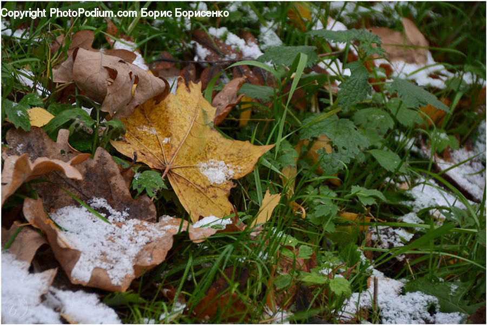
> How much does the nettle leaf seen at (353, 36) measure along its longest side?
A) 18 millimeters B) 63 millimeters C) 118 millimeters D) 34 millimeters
B
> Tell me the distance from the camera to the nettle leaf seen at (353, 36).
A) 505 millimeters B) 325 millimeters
A
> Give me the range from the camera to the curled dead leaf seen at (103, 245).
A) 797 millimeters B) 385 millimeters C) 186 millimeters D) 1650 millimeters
B
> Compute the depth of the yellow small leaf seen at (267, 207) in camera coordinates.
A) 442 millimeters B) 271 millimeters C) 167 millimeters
A
